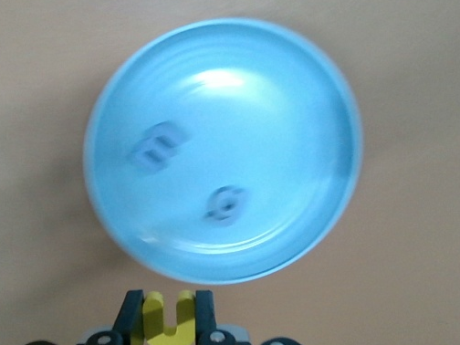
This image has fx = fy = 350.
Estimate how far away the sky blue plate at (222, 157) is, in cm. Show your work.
True size ≈ 19.9 cm
Edges: (98, 213), (349, 88)
Apparent size = √((349 − 98)² + (213 − 88)²) = 280 px
Distance from the camera = focal length × true size / apparent size = 350 × 19.9 / 280 = 24.9 cm
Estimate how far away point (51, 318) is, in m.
0.316
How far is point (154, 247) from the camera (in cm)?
28.2
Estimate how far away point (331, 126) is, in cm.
26.0
